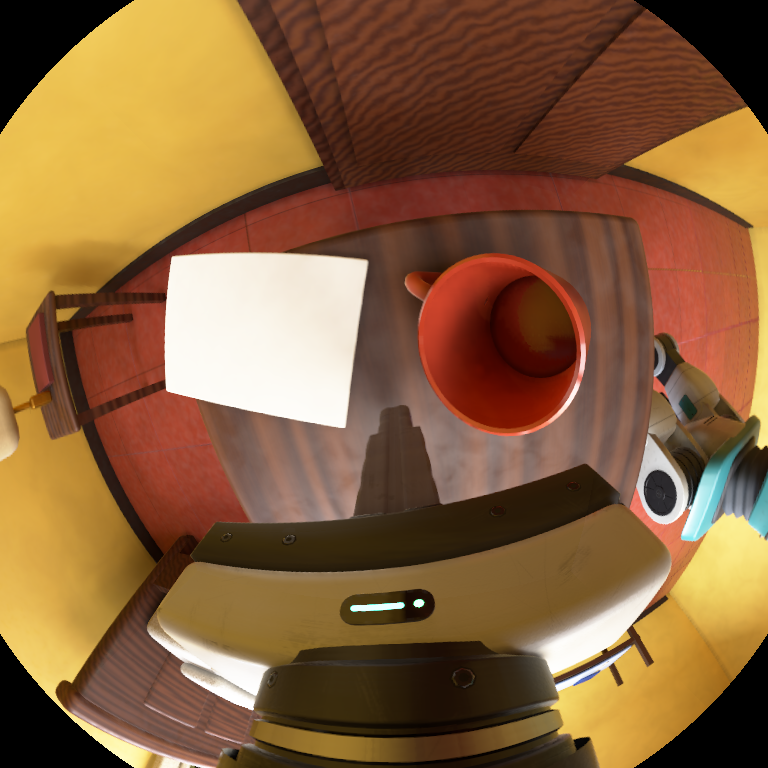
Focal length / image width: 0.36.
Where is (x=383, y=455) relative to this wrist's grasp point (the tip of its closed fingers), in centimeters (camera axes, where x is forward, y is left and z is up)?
(-7.5, 1.0, -0.7)

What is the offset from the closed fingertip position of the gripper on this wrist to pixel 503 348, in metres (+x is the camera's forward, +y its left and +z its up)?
(0.000, -0.086, 0.057)

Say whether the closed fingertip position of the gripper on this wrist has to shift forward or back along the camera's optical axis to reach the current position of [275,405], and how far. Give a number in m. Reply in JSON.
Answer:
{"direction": "forward", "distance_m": 0.021}

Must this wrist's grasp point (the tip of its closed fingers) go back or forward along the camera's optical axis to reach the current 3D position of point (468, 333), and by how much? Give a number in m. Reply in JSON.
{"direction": "back", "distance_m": 0.021}

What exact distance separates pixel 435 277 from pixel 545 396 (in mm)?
108

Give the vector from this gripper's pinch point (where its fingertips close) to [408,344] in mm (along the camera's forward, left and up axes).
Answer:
(11, -10, 59)

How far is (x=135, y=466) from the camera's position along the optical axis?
3.809 ft

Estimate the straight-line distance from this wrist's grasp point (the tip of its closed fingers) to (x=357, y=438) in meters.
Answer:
0.050

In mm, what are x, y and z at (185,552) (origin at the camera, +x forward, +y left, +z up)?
(1143, 1199, -1018)

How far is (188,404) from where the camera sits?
41.05 inches

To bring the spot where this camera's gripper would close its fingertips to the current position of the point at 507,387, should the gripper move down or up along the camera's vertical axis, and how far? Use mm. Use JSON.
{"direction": "up", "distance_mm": 26}

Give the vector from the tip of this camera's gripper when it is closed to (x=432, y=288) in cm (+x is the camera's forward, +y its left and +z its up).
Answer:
(-7.1, -1.5, 7.7)

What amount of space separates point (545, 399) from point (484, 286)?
82 mm

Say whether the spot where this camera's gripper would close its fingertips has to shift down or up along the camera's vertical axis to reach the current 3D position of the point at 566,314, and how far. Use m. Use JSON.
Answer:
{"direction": "up", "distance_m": 0.077}

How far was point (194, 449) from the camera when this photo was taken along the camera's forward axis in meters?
1.099

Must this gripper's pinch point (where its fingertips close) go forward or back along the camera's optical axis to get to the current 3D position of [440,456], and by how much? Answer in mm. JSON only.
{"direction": "forward", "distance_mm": 35}

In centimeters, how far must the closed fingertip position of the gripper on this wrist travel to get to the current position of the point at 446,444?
6.1

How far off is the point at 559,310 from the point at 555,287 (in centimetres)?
9.2

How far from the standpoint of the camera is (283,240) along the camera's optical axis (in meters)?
0.876

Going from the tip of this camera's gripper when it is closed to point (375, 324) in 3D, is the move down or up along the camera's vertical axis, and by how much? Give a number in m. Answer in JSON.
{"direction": "up", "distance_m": 0.075}
